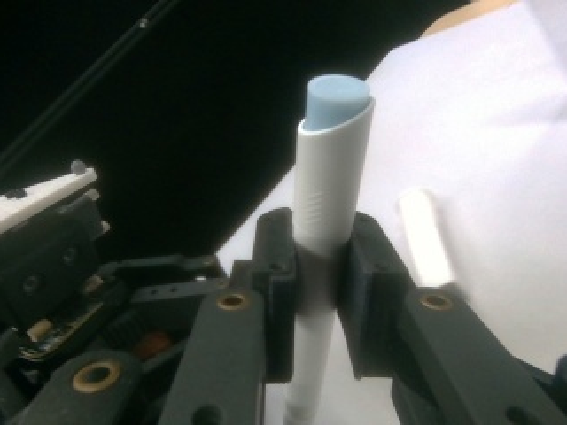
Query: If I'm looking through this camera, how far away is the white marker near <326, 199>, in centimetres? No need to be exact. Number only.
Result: 8
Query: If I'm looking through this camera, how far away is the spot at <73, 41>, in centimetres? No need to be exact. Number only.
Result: 104
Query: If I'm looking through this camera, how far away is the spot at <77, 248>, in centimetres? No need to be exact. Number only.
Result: 18
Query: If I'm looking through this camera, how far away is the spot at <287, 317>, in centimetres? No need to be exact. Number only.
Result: 8
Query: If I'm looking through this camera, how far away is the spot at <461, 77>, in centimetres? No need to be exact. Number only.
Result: 39
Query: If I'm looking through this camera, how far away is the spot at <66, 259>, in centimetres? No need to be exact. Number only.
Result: 17
